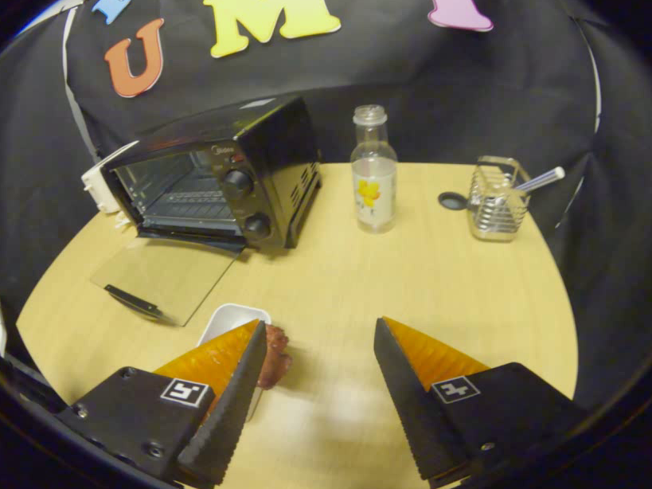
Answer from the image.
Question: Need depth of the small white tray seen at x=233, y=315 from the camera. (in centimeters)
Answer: 25.0 cm, roughly.

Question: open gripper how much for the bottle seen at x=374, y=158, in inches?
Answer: My estimate is 2.2 in.

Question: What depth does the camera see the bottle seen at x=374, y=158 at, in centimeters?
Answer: Somewhere near 29.8 cm.

